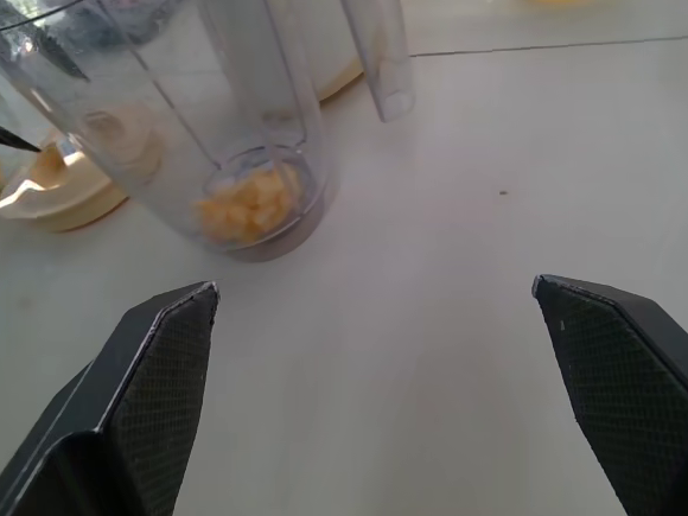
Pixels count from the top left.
**Under 40 cm from the camera, point column 61, row 23? Return a boolean.**
True

**the depth at point column 625, row 445 (centimeters)?**
7.2 cm

**Which is farther from the spot the photo was taken from, point column 583, row 342 or point column 516, row 205?**
Point column 516, row 205

**Point column 163, row 358: more than 5 cm from the lens or not? Return a boolean.**
True

